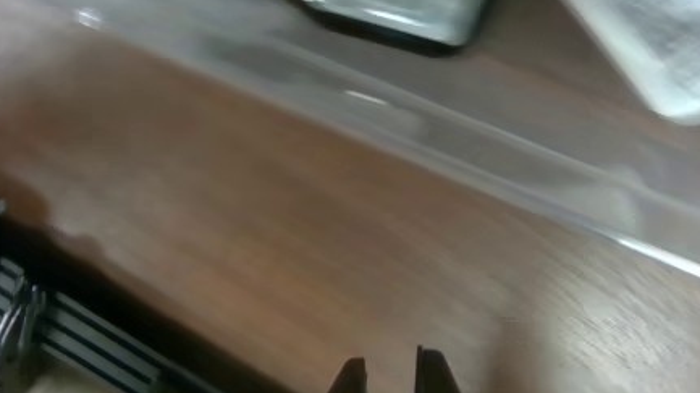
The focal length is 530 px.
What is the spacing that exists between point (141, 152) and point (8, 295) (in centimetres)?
14.1

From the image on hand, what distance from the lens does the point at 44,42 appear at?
276 mm

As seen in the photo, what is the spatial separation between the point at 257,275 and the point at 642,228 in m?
0.20

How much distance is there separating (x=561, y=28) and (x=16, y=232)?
1.118ft

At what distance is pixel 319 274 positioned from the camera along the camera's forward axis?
0.944 ft

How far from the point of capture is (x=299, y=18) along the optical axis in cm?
23.0

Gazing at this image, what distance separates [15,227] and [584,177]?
33.9cm

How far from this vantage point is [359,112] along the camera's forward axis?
0.789ft

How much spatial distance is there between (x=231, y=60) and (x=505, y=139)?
0.13 m

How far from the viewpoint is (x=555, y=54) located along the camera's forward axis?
20.5cm

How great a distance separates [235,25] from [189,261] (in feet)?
0.47

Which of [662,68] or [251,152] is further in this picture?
[251,152]

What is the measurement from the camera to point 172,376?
1.086ft

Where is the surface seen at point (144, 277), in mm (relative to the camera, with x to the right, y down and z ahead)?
(-126, 50, 328)

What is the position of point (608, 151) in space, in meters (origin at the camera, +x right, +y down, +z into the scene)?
(0.109, -0.019, 0.215)

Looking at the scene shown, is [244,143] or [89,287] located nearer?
[244,143]

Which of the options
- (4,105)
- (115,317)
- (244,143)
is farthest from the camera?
(115,317)

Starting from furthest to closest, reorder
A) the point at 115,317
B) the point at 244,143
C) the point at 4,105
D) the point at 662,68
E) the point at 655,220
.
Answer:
the point at 115,317
the point at 4,105
the point at 244,143
the point at 655,220
the point at 662,68

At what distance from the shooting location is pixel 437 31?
0.571ft

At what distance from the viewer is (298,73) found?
0.24 m

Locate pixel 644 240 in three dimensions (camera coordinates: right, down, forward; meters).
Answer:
(0.131, 0.019, 0.227)

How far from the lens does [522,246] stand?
245mm
